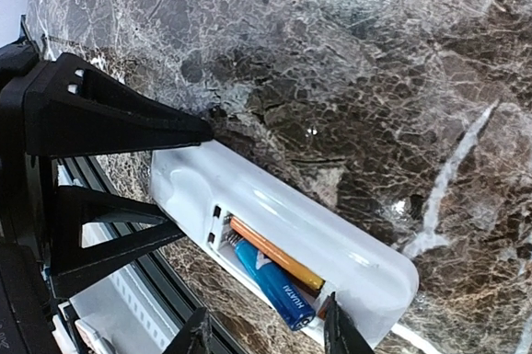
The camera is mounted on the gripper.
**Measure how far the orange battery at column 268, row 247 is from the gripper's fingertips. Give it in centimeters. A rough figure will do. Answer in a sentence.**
From the fingertips, the distance to the orange battery at column 268, row 247 comes to 3 centimeters.

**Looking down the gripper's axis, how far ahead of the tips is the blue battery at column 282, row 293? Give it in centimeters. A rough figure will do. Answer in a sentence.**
The forward offset of the blue battery at column 282, row 293 from the gripper's fingertips along the gripper's axis is 1 centimeter.

